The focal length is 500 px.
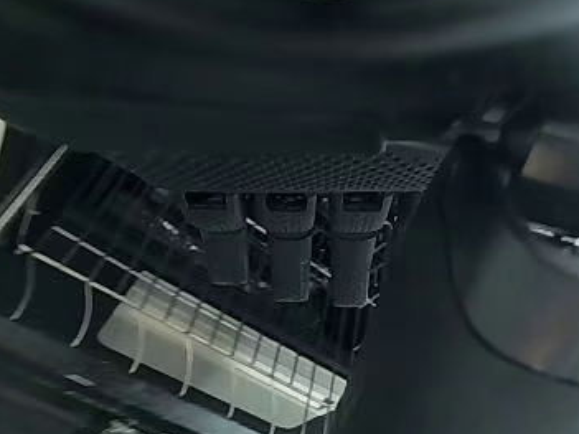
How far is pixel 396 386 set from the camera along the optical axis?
0.248 feet

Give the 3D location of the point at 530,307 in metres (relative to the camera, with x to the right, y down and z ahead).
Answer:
(0.030, 0.011, 0.059)

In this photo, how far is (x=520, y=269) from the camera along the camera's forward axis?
5.8 centimetres

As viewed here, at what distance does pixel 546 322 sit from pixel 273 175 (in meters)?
0.050

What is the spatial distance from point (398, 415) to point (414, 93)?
4.9cm

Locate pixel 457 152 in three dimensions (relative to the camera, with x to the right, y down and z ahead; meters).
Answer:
(0.021, -0.008, 0.062)

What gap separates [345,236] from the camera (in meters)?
0.147

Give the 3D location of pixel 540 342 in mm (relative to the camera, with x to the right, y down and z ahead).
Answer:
(32, 16, 60)

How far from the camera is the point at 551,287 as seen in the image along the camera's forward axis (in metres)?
0.057

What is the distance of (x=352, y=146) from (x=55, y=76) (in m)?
0.037

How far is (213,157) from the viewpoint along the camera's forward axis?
0.267 feet

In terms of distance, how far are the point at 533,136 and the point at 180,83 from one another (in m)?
0.041

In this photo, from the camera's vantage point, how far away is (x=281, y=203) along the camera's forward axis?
0.137 meters

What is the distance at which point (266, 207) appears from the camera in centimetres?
13.9

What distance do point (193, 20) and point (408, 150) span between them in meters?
0.031

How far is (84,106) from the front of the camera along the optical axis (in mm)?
69

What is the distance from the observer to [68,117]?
0.072 metres

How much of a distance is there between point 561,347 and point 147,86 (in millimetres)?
60
